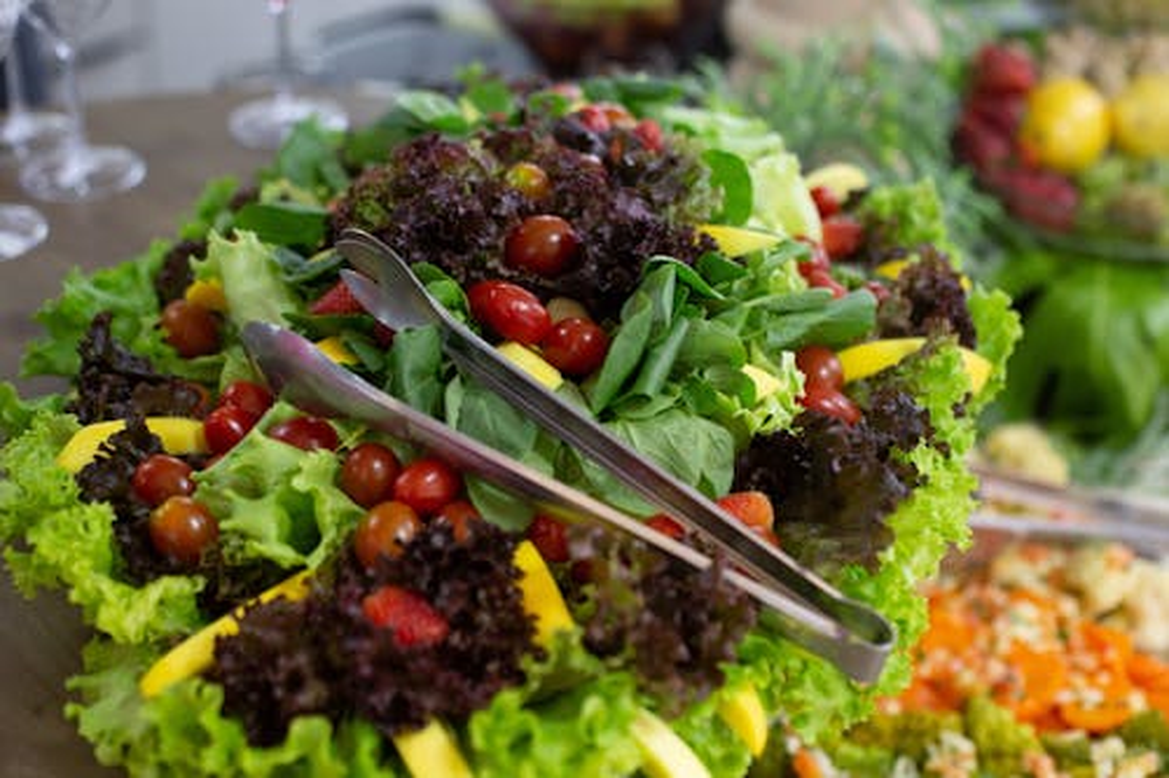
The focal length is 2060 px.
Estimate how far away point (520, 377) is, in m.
0.700
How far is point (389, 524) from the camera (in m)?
0.665
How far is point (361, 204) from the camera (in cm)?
79.2
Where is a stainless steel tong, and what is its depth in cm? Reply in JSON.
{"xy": [646, 477], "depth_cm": 68.0}
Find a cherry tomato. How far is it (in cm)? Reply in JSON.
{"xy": [510, 311], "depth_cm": 73.3}
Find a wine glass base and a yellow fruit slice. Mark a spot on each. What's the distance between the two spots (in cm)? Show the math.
Wine glass base: at (82, 174), depth ≈ 104.7 cm
Yellow fruit slice: at (206, 638), depth ≈ 64.9 cm
Gap in the image plane ≈ 23.2 cm
Depth gap = 104.7 − 64.9 = 39.8 cm
Total distance = √(gap in the image plane² + depth gap²) = √(23.2² + 39.8²) = 46.1 cm
